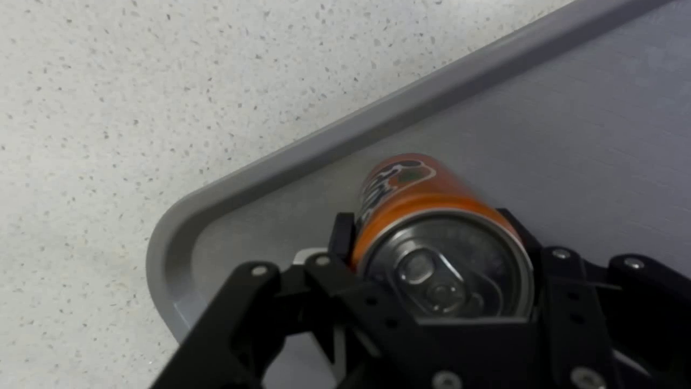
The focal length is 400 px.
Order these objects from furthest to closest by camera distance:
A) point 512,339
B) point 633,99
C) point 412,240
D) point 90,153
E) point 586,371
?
point 90,153 → point 633,99 → point 412,240 → point 512,339 → point 586,371

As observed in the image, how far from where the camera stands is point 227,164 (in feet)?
0.768

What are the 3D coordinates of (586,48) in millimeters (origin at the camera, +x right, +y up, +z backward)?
(122, 75, -202)

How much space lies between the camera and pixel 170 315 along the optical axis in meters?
0.238

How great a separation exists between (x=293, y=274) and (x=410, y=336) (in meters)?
0.051

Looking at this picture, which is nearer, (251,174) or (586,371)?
(586,371)

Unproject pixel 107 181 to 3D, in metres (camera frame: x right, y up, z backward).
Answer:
(-0.147, 0.008, -0.242)

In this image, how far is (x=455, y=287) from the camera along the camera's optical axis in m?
0.127

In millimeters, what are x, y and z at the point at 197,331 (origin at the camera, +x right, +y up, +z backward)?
(-35, -32, -93)

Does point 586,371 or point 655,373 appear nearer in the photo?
point 586,371

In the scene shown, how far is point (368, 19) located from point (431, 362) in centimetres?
18.3

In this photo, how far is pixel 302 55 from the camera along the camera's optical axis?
216 millimetres

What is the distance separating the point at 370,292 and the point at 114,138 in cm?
20.7

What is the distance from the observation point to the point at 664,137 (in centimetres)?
20.9

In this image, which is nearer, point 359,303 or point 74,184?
point 359,303

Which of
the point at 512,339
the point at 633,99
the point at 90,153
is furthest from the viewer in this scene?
the point at 90,153

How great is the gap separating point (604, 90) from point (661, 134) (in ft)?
0.127

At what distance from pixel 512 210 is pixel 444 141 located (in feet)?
0.183

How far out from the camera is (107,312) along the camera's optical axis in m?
0.263

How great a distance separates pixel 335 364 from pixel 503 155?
155mm

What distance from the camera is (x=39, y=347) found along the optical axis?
0.893 feet

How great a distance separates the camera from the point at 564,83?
0.678ft

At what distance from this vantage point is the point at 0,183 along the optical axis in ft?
0.813
